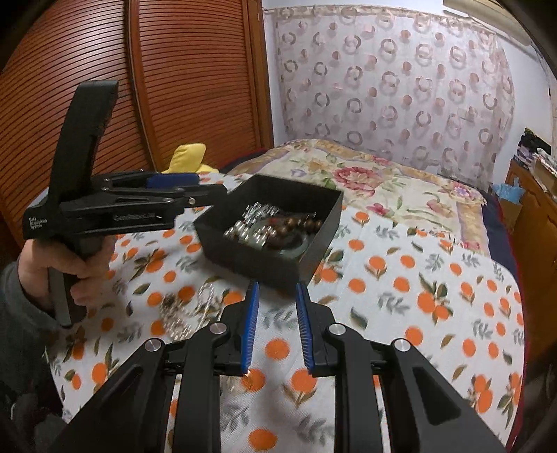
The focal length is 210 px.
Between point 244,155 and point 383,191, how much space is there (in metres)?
0.81

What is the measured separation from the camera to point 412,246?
244 millimetres

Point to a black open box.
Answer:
(324, 223)

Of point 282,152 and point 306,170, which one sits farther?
point 282,152

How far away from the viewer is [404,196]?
86.8 cm

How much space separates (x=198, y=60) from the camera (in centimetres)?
71.0

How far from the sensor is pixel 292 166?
1.07m

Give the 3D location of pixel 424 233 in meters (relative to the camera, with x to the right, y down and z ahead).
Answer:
(0.214, -0.002, 0.259)

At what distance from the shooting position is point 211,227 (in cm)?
24.6

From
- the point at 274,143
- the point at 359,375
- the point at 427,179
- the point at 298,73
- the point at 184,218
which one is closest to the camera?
the point at 359,375

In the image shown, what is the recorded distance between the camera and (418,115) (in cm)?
133.3

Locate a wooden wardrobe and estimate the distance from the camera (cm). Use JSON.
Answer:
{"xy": [174, 87], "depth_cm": 68.8}

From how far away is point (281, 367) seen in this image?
0.15 metres

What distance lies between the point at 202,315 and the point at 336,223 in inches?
7.40

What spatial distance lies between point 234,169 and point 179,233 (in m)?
0.82

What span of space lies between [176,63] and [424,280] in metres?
1.09

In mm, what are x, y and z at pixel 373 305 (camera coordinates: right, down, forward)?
(96, 69, 191)

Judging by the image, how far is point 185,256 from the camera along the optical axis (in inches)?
10.36

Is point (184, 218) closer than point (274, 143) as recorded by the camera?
Yes
